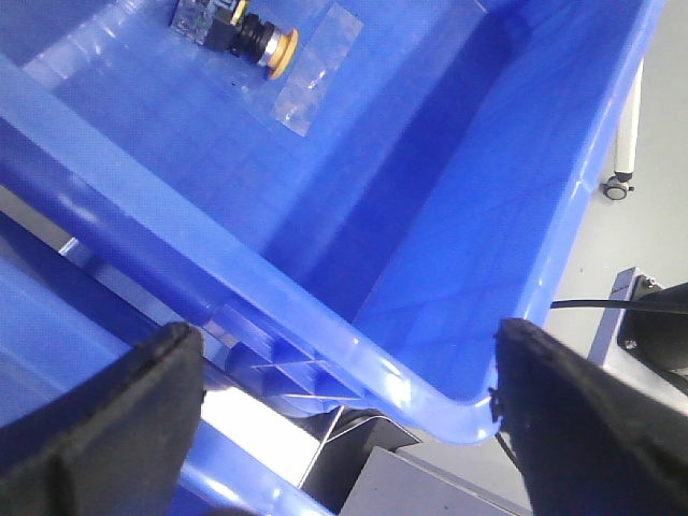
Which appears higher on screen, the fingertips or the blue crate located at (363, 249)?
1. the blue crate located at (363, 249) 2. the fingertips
1. the blue crate located at (363, 249)
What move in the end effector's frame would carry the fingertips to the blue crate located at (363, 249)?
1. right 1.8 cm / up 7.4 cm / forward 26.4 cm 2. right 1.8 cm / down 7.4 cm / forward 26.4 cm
2. right 1.8 cm / down 7.4 cm / forward 26.4 cm
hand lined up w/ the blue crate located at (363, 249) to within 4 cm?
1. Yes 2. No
2. No
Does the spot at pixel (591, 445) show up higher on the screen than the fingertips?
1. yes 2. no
2. no
